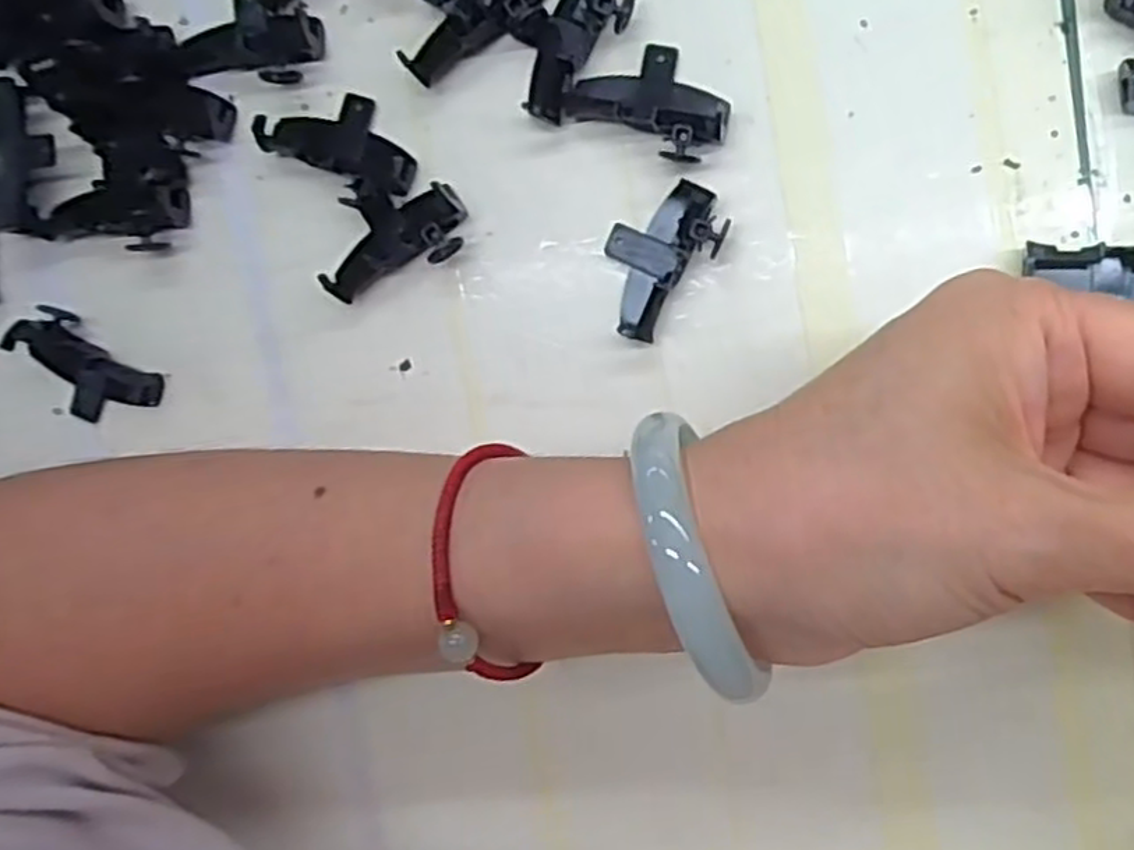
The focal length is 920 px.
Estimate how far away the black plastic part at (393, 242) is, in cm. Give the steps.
Opposite edges: (317, 277), (466, 209)
Real size ≈ 4.3 cm
Apparent size = √((466 - 317)² + (277 - 209)²) = 164 px
Distance = focal length · real size / apparent size = 920 · 4.3 / 164 = 24.1 cm
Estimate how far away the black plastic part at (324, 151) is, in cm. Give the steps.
Opposite edges: (252, 119), (416, 173)
Real size ≈ 4.5 cm
Apparent size = √((416 - 252)² + (173 - 119)²) = 173 px
Distance = focal length · real size / apparent size = 920 · 4.5 / 173 = 23.9 cm
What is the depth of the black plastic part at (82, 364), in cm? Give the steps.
Opposite edges: (20, 319), (149, 407)
Real size ≈ 4.4 cm
Apparent size = √((149 - 20)² + (407 - 319)²) = 156 px
Distance = focal length · real size / apparent size = 920 · 4.4 / 156 = 25.9 cm
